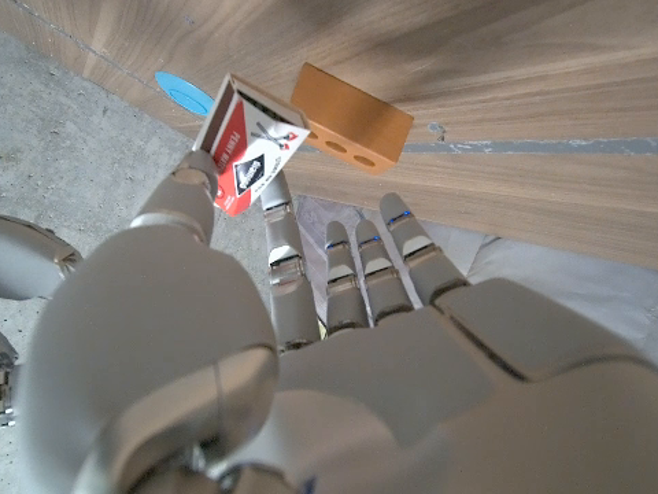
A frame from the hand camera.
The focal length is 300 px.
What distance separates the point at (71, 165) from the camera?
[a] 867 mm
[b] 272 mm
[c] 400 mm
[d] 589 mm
[d] 589 mm
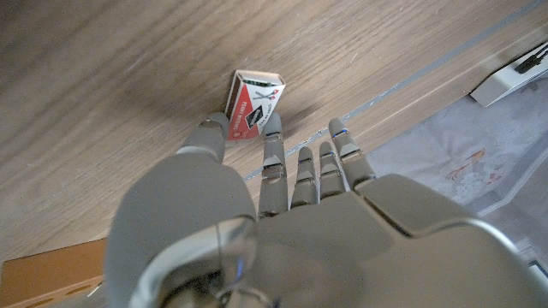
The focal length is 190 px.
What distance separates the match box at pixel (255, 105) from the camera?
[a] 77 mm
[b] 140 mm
[b] 140 mm
